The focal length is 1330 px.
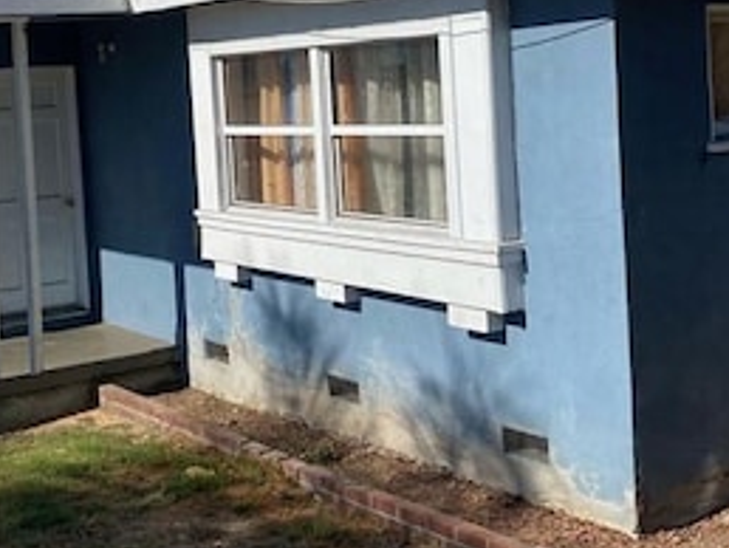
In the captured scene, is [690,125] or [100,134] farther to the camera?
[100,134]

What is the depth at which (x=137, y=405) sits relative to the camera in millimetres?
9371

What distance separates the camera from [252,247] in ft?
28.7

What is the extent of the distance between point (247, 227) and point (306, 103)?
102cm

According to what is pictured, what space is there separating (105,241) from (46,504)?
388 cm

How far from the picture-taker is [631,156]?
6160 mm

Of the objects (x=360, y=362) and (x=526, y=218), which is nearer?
(x=526, y=218)

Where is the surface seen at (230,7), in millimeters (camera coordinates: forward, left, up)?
(8607, 886, 1762)

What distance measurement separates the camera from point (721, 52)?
661cm

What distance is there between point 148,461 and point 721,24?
4.25 meters

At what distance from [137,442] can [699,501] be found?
3.73 metres

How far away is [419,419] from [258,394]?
1.84m

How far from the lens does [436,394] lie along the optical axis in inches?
297

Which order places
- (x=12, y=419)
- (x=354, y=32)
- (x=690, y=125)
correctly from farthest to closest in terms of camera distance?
(x=12, y=419) > (x=354, y=32) > (x=690, y=125)

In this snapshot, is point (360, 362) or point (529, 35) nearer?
point (529, 35)

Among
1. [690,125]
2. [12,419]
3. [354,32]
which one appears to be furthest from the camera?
[12,419]

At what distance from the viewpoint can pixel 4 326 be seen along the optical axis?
1086cm

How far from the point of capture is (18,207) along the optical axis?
1081 cm

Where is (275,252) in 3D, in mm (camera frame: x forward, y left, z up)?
(8524, 574, 139)

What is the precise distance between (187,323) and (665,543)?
463 centimetres

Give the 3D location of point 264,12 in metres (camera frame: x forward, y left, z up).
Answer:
(8.28, 0.63, 1.66)

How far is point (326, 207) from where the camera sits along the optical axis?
8.04 meters

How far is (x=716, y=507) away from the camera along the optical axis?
6.70 m
